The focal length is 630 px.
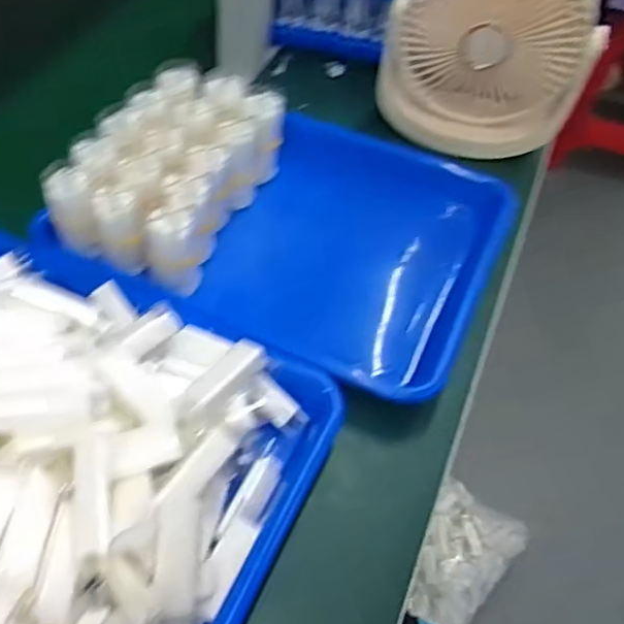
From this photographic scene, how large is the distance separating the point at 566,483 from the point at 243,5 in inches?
59.97

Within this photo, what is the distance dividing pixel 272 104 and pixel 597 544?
1.60m

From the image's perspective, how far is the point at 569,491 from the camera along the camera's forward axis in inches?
68.70

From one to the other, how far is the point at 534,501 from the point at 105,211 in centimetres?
168.4

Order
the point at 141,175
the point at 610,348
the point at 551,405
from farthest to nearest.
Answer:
the point at 551,405, the point at 610,348, the point at 141,175

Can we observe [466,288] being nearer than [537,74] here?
Yes

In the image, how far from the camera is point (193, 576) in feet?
0.98

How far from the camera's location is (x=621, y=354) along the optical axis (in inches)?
59.91

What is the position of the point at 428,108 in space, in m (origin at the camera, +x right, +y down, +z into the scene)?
(0.100, -0.182, 0.612)

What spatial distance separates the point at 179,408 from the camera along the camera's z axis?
1.107 feet

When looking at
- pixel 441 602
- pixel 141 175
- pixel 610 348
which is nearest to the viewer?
pixel 141 175

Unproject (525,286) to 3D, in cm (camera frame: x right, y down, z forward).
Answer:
(50.9, -5.4, 166.3)

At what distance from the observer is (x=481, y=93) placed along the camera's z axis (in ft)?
1.96

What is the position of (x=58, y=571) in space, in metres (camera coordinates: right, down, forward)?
(-0.119, 0.122, 0.272)

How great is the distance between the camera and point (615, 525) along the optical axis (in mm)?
1658

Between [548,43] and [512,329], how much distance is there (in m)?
1.25

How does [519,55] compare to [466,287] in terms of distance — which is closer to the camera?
[466,287]

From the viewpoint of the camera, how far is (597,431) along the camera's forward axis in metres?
1.64

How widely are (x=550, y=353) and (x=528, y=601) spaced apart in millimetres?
723

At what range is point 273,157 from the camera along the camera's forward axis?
1.806ft

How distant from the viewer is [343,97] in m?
0.68

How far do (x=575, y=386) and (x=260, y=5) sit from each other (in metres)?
1.33

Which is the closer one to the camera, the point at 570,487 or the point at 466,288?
the point at 466,288
